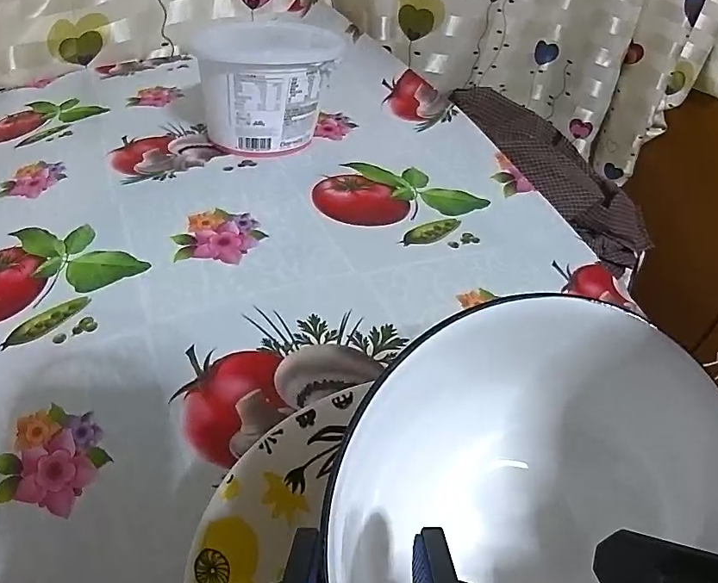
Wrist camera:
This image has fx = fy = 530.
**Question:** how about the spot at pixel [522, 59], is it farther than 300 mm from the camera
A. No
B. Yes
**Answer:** B

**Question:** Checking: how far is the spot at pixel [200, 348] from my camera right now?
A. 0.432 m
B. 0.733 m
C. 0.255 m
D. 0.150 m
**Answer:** C

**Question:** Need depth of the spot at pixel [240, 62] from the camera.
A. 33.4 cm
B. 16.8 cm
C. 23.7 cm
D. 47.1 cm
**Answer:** A

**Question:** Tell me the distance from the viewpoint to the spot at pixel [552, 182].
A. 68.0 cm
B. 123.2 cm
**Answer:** A

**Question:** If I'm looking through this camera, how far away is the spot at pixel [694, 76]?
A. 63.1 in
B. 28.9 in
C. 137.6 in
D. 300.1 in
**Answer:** B

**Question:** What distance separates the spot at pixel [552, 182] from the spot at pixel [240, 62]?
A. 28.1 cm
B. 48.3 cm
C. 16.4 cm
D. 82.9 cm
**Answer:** B

